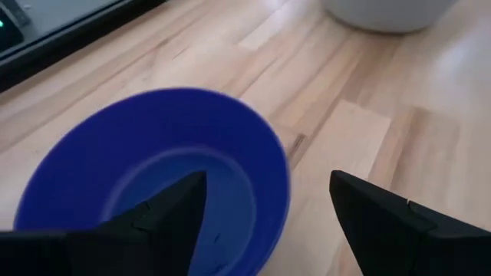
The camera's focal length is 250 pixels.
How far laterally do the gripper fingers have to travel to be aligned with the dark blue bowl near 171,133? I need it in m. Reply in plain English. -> Compared with the fingertips, the dark blue bowl near 171,133 sits off to the side by 0.059 m to the left.
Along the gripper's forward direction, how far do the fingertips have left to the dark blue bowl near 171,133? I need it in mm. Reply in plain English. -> Along the gripper's pointing direction, the dark blue bowl near 171,133 lies ahead of the fingertips by 55 mm.
